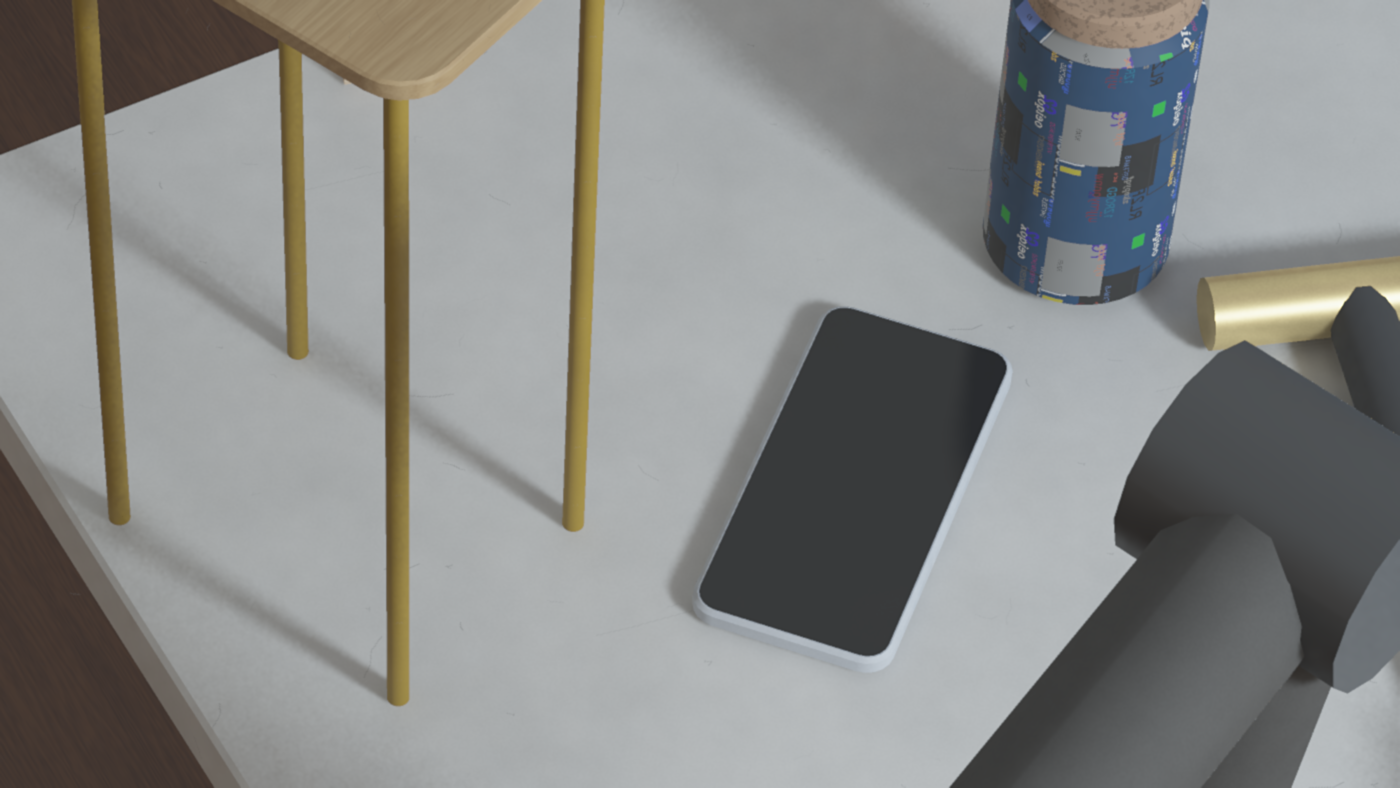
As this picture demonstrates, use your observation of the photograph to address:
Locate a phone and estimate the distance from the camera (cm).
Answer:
[853,489], 185.6 cm

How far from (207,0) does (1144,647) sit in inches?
72.32

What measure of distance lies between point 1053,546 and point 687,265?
179 millimetres

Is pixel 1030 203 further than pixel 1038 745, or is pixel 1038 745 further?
pixel 1030 203

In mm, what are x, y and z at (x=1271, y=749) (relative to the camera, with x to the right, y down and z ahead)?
(154, 96, 1440)

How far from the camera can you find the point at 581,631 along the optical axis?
1.822 metres

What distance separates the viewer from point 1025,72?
1.847 metres

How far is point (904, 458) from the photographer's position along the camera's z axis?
186.6 centimetres

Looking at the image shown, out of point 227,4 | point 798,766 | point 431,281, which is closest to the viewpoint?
point 227,4

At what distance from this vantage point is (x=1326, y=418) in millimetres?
1401

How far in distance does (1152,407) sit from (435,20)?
16.60 inches

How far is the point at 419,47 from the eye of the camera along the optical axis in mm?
1561

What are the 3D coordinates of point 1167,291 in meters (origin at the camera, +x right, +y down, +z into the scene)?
(0.169, -0.037, 1.932)

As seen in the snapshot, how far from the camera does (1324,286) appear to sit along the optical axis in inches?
74.87

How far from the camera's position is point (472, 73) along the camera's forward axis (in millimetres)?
1987

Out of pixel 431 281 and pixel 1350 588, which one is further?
pixel 431 281

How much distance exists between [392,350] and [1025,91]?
30.1 centimetres

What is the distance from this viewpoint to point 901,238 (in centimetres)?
194.3
